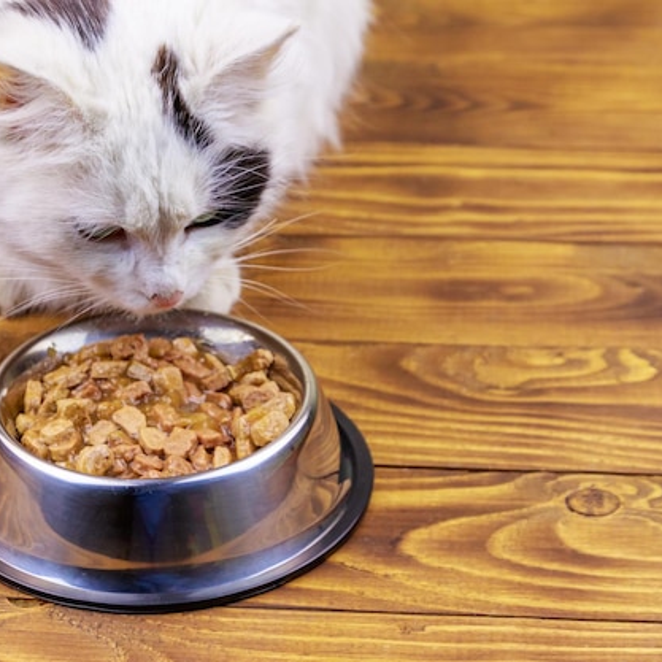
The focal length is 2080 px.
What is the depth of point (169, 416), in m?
0.69
